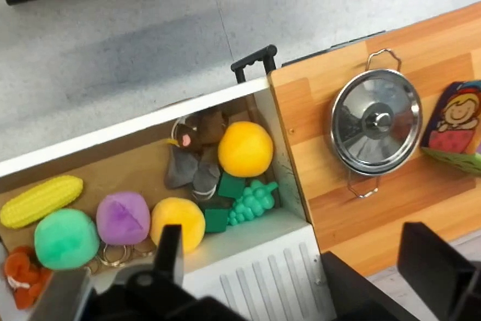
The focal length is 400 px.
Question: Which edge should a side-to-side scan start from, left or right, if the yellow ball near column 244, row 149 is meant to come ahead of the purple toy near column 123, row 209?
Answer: right

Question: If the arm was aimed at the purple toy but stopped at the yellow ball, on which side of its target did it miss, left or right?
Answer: right

